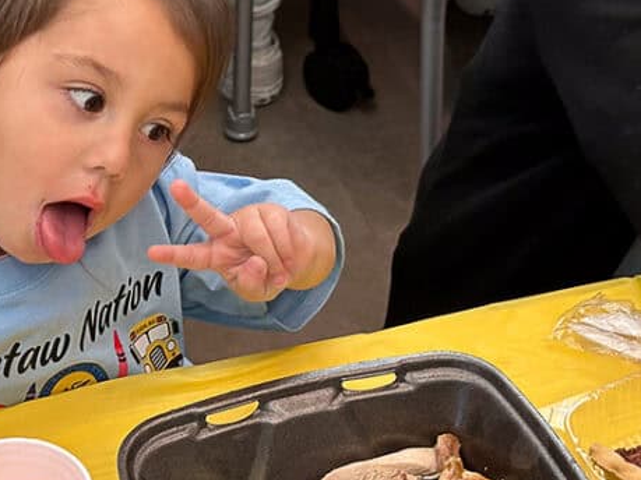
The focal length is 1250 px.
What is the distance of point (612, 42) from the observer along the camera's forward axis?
3.63ft

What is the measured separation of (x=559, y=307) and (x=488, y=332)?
7 centimetres

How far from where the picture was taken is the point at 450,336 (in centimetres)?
103

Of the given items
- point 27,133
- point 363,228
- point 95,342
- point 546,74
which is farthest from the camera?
point 363,228

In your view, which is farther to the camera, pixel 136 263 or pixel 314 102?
pixel 314 102

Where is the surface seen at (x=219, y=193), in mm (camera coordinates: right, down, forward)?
(-88, -41, 1092)

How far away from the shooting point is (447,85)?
289cm

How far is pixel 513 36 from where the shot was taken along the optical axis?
127 centimetres

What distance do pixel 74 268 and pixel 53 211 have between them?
124 mm

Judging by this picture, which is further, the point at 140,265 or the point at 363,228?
the point at 363,228

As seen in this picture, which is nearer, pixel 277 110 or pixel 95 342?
pixel 95 342

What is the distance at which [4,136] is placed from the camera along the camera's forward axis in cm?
86

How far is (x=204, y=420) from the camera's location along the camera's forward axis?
84 centimetres

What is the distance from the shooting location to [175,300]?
3.56 ft

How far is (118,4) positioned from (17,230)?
6.9 inches

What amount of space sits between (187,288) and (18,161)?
0.94ft

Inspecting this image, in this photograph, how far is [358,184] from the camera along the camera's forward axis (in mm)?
2551

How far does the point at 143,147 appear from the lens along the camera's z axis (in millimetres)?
882

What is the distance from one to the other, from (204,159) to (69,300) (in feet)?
5.15

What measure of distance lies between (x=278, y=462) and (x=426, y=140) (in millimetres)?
1538

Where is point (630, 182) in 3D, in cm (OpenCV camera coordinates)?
(26, -5, 109)

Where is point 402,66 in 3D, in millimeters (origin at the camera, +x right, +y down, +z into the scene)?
(192, -408, 2965)

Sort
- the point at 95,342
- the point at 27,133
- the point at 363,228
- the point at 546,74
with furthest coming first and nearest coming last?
the point at 363,228
the point at 546,74
the point at 95,342
the point at 27,133
